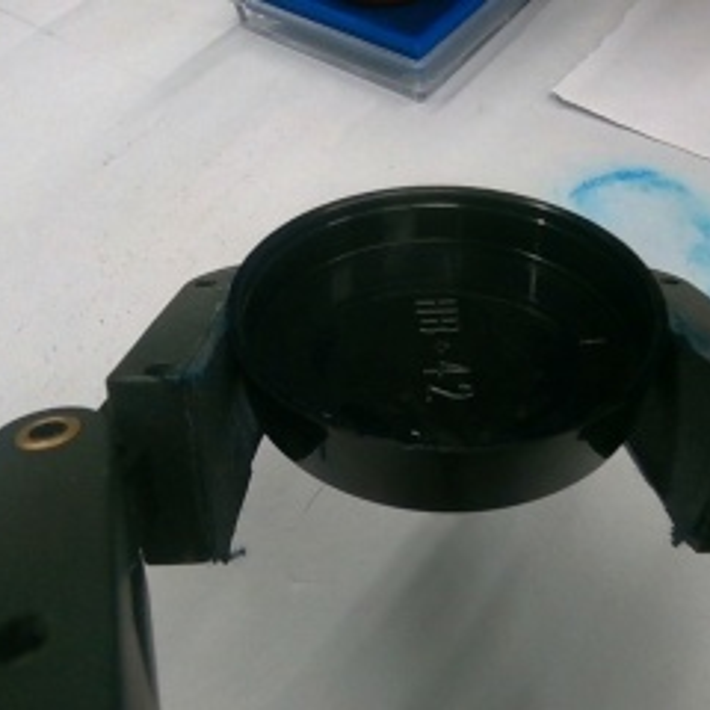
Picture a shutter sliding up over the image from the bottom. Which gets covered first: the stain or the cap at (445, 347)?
The cap.
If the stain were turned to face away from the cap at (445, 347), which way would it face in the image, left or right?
Right.
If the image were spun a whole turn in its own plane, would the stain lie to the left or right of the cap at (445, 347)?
Right.
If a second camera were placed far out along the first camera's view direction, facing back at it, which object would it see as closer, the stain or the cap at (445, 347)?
The stain.
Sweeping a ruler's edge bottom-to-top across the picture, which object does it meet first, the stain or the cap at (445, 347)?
The cap.
